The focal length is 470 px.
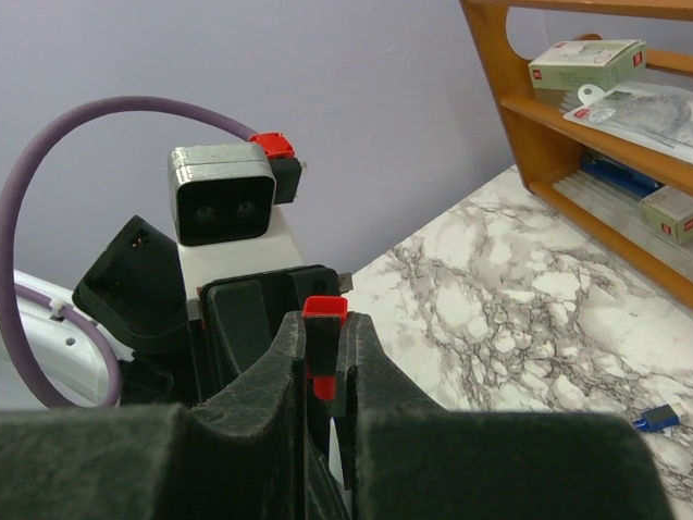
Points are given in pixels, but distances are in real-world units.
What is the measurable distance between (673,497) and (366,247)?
546 millimetres

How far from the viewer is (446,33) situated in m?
0.696

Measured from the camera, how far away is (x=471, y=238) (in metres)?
0.680

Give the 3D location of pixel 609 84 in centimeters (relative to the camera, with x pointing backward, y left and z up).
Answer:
(-48.8, -27.7, 18.5)

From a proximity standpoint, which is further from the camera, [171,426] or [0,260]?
[0,260]

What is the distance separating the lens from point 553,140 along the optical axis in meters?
0.642

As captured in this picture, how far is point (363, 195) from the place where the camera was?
2.501 feet

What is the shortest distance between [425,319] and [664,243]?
280 mm

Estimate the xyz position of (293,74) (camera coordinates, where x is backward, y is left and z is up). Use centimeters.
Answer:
(-65.5, 7.4, 25.7)

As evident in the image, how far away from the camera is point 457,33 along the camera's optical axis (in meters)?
0.701

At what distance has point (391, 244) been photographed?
81.6 centimetres

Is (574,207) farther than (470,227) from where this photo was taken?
No

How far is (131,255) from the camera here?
0.260m

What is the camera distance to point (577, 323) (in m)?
0.488

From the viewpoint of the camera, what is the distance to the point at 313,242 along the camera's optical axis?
2.526 feet

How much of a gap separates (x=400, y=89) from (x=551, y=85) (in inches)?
9.04

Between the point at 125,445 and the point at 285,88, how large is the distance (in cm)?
67.9

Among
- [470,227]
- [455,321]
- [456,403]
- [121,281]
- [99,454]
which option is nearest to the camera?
[99,454]

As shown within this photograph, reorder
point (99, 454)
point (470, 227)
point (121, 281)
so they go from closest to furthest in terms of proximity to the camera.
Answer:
point (99, 454)
point (121, 281)
point (470, 227)

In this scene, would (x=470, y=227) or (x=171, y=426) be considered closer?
(x=171, y=426)

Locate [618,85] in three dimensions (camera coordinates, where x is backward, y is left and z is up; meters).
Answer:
(-0.490, -0.287, 0.184)

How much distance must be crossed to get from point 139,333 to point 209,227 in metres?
0.097

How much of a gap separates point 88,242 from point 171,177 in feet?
1.800
